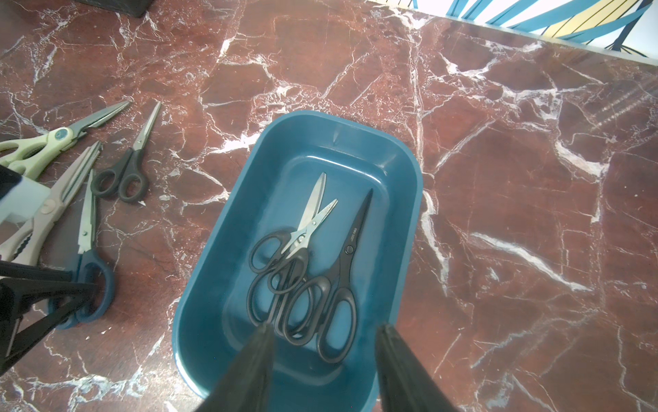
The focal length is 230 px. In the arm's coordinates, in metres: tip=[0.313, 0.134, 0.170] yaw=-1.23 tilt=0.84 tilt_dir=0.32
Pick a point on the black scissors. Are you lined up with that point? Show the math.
Black scissors: pixel (323, 311)
Where the gripper would land, going straight down: (321, 316)
Offset right in the image ≈ 0.003 m
Offset up in the image ≈ 0.004 m
Image right, in the arm's axes = (cos(yaw), sin(yaw)) = (cos(-1.23), sin(-1.23)) = (0.334, -0.942)
Image up, in the arm's axes = (-sin(yaw), cos(yaw)) = (0.942, 0.334)
Move = offset right × image right + offset up × image up = 0.003 × (0.334, -0.942) + 0.004 × (0.942, 0.334) = (0.005, -0.001) m
New position = tip + move = (0.313, 0.134) + (0.005, -0.001) = (0.318, 0.133) m
Length of the move = √(0.005² + (-0.001)²) = 0.005 m
Lined up (within 0.02 m)? 0.005 < 0.02, so yes
